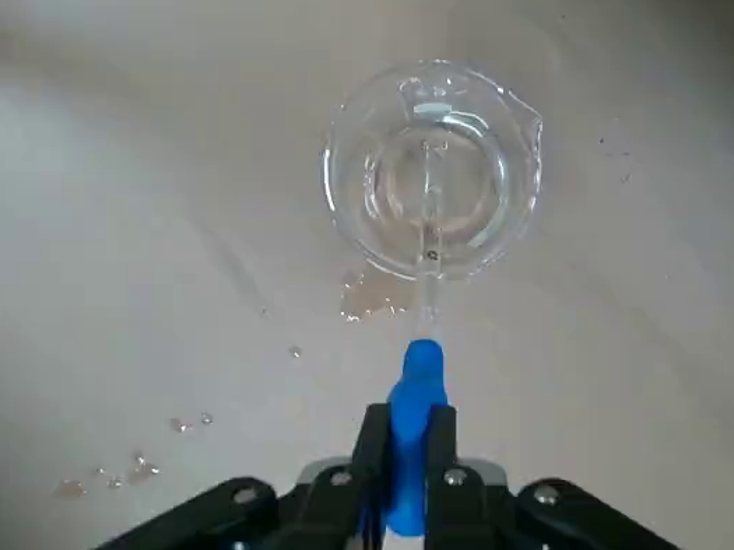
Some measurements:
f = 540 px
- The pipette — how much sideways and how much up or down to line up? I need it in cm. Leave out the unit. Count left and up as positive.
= (-0.1, +1.4)
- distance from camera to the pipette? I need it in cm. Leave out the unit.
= 15.5
